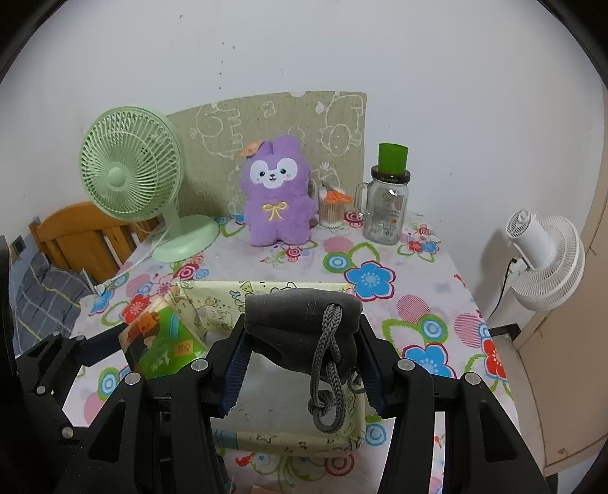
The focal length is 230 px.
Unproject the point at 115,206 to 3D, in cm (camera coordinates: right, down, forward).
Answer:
(-32.6, -9.5, 30.4)

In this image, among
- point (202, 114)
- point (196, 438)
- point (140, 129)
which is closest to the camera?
point (196, 438)

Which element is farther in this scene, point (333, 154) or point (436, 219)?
point (436, 219)

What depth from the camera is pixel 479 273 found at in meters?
0.648

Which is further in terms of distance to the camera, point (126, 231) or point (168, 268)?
point (126, 231)

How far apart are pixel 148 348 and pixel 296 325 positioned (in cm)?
10.4

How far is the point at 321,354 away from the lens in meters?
0.081

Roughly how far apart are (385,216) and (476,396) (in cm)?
37.8

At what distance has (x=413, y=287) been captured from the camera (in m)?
0.345

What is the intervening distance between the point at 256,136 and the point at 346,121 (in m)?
0.194

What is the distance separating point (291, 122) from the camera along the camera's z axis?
1.406ft

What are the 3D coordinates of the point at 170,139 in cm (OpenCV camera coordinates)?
(-19.9, -18.3, 27.9)

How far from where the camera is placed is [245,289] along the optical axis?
23.4cm

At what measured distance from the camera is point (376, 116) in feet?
1.337

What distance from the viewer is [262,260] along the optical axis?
42.0cm

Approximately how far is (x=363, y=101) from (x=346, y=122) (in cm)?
6.1

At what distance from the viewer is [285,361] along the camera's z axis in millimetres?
93

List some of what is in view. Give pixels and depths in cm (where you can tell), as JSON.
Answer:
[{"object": "tissue pack", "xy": [167, 342], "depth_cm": 12.1}, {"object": "white fan", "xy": [547, 258]}, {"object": "purple plush toy", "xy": [276, 194], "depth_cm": 41.0}, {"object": "dark grey soft pouch", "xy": [300, 319], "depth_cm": 8.9}, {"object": "braided grey cord", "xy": [327, 365]}]
